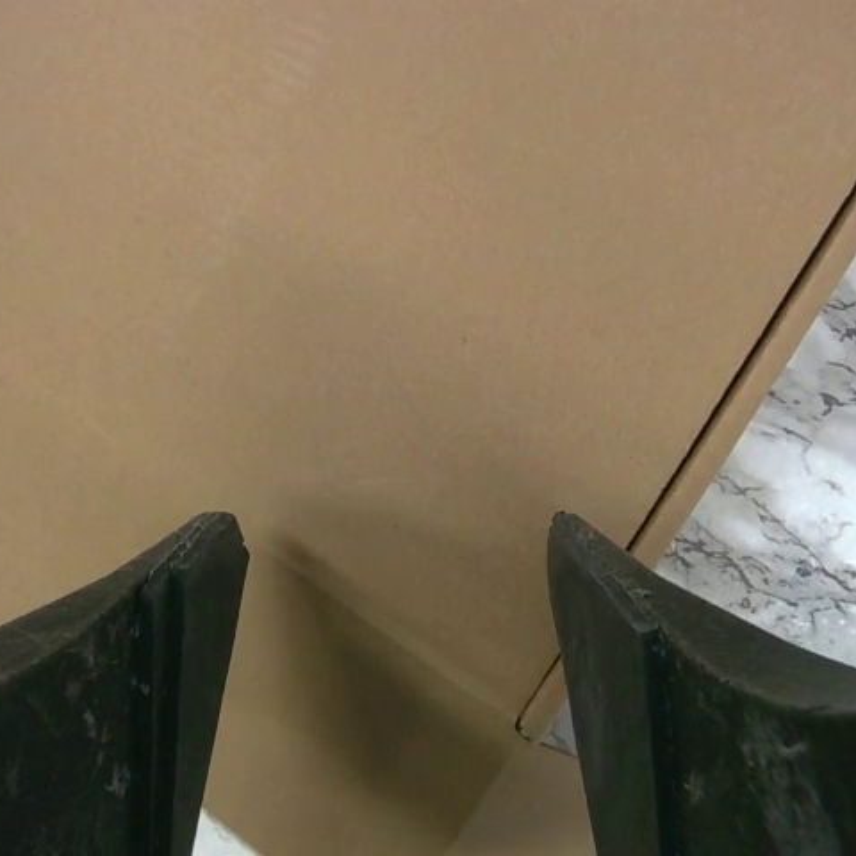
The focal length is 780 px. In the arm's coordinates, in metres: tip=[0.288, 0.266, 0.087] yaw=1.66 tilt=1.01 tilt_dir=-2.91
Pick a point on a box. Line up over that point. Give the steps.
Box: pixel (361, 271)
Where the gripper would land: (404, 530)
Offset right in the picture ~ -0.008 m
Offset up in the picture ~ 0.054 m
Picture right, in the arm's axes = (cos(yaw), sin(yaw)) = (cos(1.66), sin(1.66)) = (-0.089, 0.996)
Picture up, in the arm's axes = (-sin(yaw), cos(yaw)) = (-0.996, -0.089)
Move = offset right * picture right + offset up * picture up = -0.008 * (-0.089, 0.996) + 0.054 * (-0.996, -0.089) = (-0.053, -0.013) m
Goal = tip + move = (0.288, 0.266) + (-0.053, -0.013) = (0.235, 0.253) m
Length of the move = sqrt((-0.053)**2 + (-0.013)**2) = 0.055 m
Lined up to begin with (within 0.02 m)? 0.055 >= 0.02, so no
